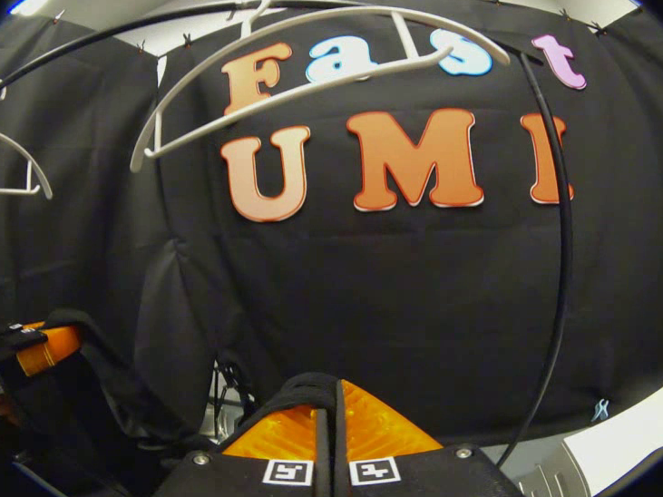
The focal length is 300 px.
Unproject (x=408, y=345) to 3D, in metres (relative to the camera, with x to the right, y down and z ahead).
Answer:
(0.208, 0.295, 0.723)

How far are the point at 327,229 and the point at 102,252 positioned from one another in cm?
72.6

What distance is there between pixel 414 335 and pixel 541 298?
37.0 centimetres

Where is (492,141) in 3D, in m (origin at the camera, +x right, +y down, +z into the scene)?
(0.423, -0.316, 0.625)

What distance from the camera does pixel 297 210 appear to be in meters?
0.76

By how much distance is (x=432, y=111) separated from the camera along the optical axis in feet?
2.18

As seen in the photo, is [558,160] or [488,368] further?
[488,368]

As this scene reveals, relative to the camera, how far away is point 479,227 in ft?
2.12

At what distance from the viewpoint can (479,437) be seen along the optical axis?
0.72 meters

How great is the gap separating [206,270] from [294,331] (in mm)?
348

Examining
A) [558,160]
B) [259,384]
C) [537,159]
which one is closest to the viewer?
[558,160]

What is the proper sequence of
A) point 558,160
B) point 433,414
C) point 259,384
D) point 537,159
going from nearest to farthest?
1. point 558,160
2. point 537,159
3. point 433,414
4. point 259,384

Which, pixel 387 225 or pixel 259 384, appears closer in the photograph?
pixel 387 225

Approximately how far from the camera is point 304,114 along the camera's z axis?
0.75 meters

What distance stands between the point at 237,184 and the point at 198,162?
0.19m

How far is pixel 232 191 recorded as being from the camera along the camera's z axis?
0.81m

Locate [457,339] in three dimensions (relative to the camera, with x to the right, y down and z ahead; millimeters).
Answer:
(336, 276, 687)

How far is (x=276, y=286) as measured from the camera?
813 mm

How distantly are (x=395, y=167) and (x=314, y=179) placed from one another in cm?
21.9

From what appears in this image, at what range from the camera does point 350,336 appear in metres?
0.77

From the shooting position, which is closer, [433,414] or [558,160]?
[558,160]

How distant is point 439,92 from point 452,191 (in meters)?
0.34

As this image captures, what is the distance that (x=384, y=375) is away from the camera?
2.482 feet
